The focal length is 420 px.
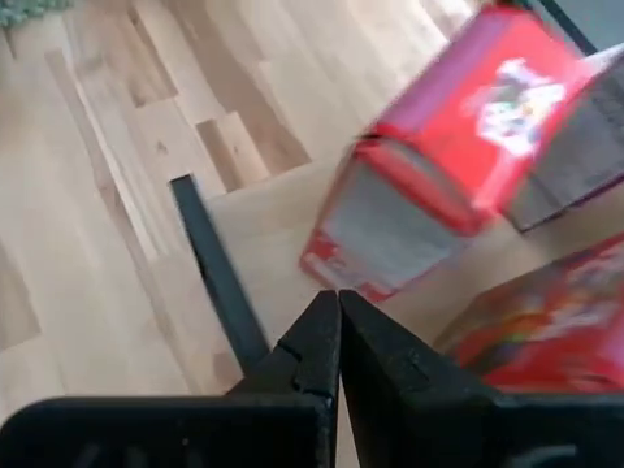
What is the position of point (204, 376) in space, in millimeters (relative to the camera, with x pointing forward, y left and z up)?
(328, 85, -112)

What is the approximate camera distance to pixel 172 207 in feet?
1.23

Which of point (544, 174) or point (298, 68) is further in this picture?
point (298, 68)

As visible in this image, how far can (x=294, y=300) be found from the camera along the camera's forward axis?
21.0 centimetres

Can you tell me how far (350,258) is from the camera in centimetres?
17.9

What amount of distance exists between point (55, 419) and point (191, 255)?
33.8 cm

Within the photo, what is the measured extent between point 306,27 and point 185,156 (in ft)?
0.68

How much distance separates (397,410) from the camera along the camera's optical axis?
0.06m

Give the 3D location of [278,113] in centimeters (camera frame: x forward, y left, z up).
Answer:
(42.6, 3.4, 12.2)

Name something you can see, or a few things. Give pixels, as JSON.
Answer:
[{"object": "red boxes", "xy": [450, 170]}]

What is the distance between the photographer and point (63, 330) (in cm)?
32.4

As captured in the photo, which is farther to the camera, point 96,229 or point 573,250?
point 96,229

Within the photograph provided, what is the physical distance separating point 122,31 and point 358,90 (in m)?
0.26

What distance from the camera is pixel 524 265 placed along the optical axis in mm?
237

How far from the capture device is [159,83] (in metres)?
0.42

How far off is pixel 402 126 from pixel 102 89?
380 millimetres

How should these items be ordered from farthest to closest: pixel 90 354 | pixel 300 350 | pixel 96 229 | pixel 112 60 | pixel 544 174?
pixel 112 60
pixel 96 229
pixel 90 354
pixel 544 174
pixel 300 350

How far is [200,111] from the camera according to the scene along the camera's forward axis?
16.29 inches
